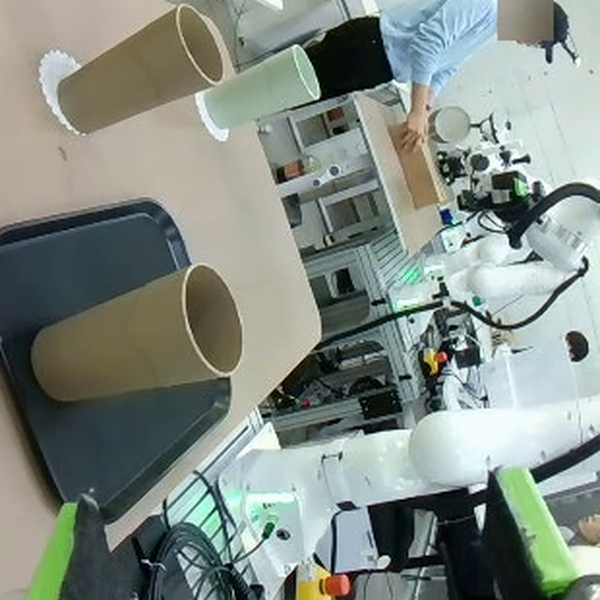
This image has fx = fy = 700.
<question>What width must the gripper clear to close on the green cup near (x=279, y=82)?</question>
<answer>Around 2.8in across.</answer>
<question>How long is the green cup near (x=279, y=82)?</question>
<answer>It's about 6.6in long.</answer>
<question>Do you think the black tray near (x=57, y=266) or the green cup near (x=279, y=82) is closer to the camera?</question>
<answer>It's the black tray.</answer>
